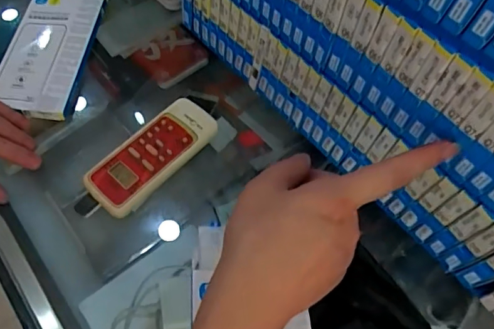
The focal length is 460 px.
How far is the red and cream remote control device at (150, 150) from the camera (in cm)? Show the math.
Opposite edges: (98, 204), (203, 109)
Physical size ≈ 13.4 cm
Size in pixels = √((203 - 98)² + (204 - 109)²) = 142 px
Distance from the camera = focal length × physical size / size in pixels = 460 × 13.4 / 142 = 43.4 cm
